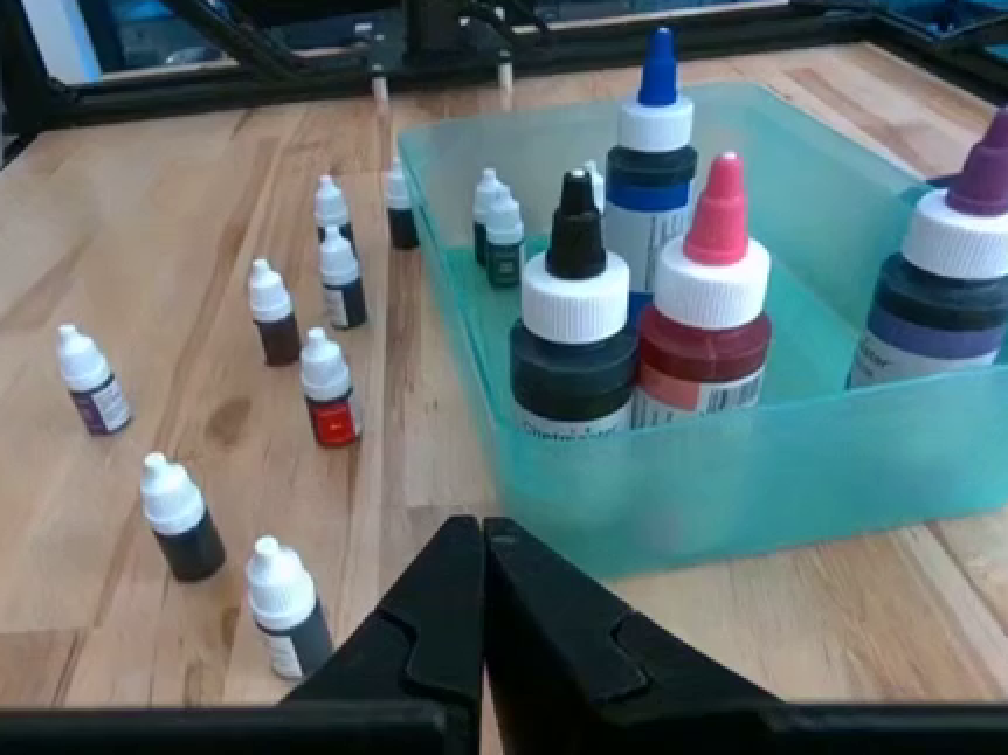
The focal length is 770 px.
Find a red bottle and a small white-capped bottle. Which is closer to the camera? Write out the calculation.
Red bottle: pixel (707, 323), depth ≈ 19.6 cm
Small white-capped bottle: pixel (87, 375), depth ≈ 30.3 cm
Comparison: 19.6 < 30.3
Closer to the camera: red bottle
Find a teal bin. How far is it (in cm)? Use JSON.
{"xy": [826, 463], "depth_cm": 20.5}
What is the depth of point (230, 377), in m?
0.343
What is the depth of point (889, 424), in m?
0.199
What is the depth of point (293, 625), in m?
0.203
